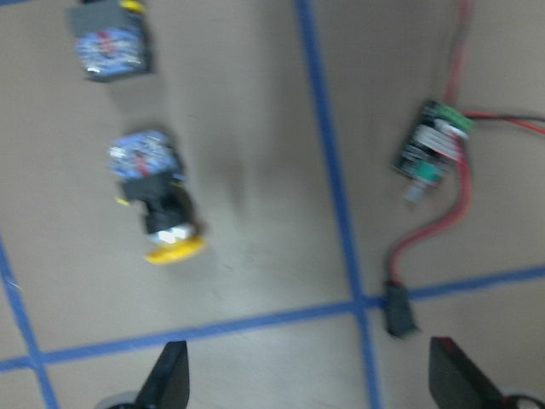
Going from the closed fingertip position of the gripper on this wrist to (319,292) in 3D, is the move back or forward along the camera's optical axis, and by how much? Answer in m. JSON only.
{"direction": "forward", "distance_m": 0.130}

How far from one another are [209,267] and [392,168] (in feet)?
0.49

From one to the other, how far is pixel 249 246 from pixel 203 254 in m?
0.03

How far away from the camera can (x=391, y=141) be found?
27.4 centimetres

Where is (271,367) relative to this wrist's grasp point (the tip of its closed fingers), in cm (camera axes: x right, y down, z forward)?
(-1.5, 6.5, 13.8)

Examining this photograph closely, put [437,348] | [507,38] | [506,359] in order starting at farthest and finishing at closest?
[506,359], [507,38], [437,348]

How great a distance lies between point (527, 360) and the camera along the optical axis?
29.8cm

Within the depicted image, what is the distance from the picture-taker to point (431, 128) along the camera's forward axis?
0.27m

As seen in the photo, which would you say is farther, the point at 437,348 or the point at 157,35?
the point at 157,35

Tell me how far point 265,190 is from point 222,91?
74 mm

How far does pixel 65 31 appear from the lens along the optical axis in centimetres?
26.3

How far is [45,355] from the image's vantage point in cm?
29.7

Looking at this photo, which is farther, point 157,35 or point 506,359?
point 506,359

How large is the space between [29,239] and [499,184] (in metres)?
0.34

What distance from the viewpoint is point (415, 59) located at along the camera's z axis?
0.27 metres

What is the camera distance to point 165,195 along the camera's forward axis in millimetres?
268

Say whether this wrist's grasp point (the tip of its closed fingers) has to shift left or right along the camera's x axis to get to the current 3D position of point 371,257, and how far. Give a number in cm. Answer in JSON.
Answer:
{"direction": "right", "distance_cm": 5.8}

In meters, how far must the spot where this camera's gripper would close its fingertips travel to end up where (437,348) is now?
0.05

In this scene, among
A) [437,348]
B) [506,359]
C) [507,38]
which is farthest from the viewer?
[506,359]

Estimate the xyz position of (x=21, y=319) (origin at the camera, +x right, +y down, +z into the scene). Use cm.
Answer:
(-18.9, 8.4, 29.4)

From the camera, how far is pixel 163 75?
0.27 metres

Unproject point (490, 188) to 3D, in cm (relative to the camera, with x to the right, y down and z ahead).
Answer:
(15.1, -1.2, 27.7)

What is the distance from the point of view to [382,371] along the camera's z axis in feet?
0.98

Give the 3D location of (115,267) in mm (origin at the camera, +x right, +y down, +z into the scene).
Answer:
(-116, 45, 288)

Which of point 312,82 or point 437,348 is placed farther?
point 312,82

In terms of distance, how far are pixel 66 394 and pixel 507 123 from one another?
0.38 meters

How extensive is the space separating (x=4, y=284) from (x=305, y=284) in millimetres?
222
